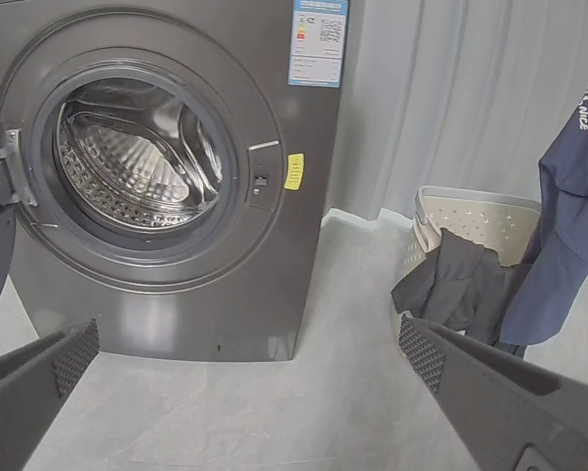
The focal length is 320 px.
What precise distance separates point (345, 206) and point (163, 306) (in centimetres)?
86.6

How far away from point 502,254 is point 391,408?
1.669 ft

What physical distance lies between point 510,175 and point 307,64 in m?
1.28

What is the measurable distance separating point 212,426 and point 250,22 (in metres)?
0.70

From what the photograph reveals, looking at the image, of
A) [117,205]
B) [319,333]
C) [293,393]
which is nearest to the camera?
[117,205]

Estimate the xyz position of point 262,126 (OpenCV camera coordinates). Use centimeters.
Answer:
(-4.1, -14.4, 41.0)

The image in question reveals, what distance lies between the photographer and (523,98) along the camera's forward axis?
1.07 metres

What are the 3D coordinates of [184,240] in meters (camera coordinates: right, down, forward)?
(-0.175, 0.012, 0.502)

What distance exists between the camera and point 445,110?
41.65 inches

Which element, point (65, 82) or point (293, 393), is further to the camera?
point (293, 393)

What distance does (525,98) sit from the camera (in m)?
1.06

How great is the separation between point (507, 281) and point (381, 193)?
26.69 inches

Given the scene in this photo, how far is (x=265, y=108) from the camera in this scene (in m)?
0.39

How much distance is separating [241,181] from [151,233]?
0.727ft

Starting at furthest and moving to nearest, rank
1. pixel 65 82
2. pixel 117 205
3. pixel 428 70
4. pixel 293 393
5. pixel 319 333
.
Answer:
pixel 428 70, pixel 319 333, pixel 293 393, pixel 117 205, pixel 65 82

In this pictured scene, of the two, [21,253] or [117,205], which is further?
[117,205]

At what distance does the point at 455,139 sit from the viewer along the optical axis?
3.838 feet

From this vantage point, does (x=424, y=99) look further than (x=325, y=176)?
Yes

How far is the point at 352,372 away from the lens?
752 millimetres

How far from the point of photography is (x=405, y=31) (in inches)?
33.56

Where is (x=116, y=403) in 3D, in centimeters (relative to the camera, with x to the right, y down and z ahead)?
(-35.1, 36.8, 59.1)

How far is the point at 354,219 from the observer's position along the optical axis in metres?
1.29

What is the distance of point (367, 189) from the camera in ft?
3.93
